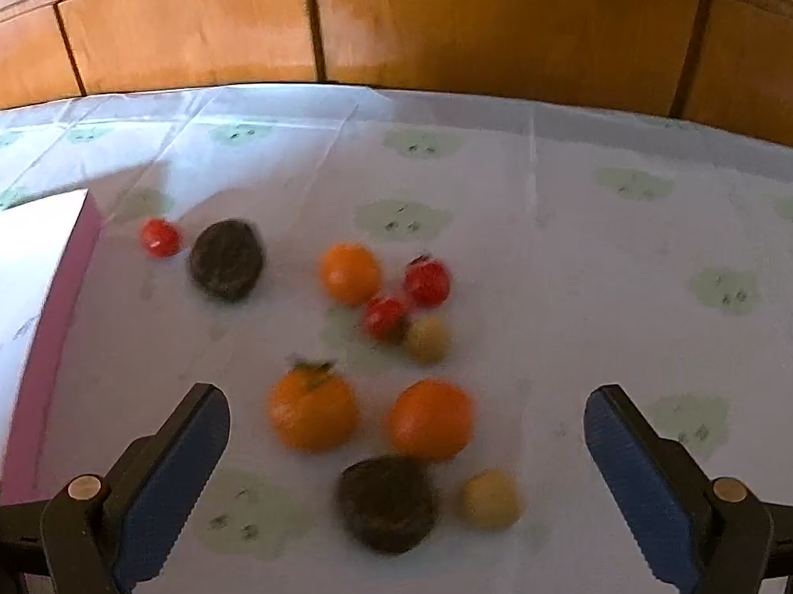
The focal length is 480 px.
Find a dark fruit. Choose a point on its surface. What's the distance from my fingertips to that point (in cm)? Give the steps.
Where the fingertips would meet: pixel (409, 382), depth ≈ 12.9 cm
Dark fruit: pixel (226, 257), depth ≈ 27.7 cm
Forward = object depth - fingertip depth = 27.7 - 12.9 = 14.8 cm
Right of the fingertips ≈ -10.9 cm
Down from the fingertips ≈ -3.2 cm
Distance = √(forward² + right² + down²) = √(14.8² + (-10.9)² + (-3.2)²) = 18.7 cm
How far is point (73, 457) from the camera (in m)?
0.20
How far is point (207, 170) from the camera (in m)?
0.38
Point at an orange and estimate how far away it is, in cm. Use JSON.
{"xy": [430, 415], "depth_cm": 20.1}
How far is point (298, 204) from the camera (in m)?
0.35
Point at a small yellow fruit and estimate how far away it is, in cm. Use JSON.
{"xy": [491, 503], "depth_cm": 18.2}
